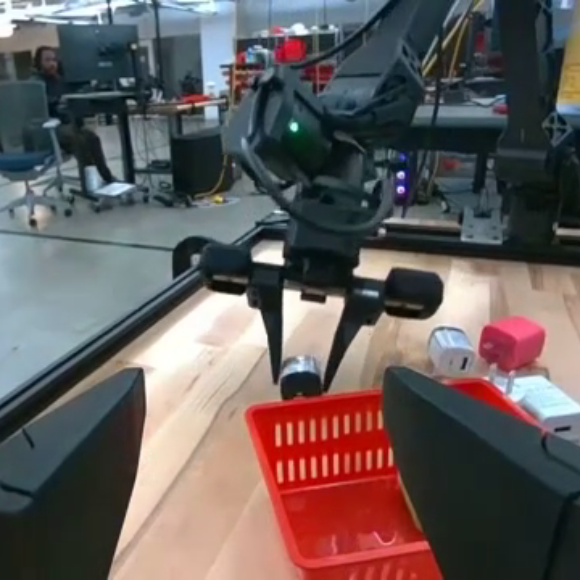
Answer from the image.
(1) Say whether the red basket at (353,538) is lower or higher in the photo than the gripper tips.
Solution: In the photo, the red basket at (353,538) appears lower than the gripper tips.
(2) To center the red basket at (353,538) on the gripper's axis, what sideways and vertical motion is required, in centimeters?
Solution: The lateral and vertical move bringing the gripper in line with the red basket is 6.1 cm to the right and 16.3 cm down.
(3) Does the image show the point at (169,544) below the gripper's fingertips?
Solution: Yes.
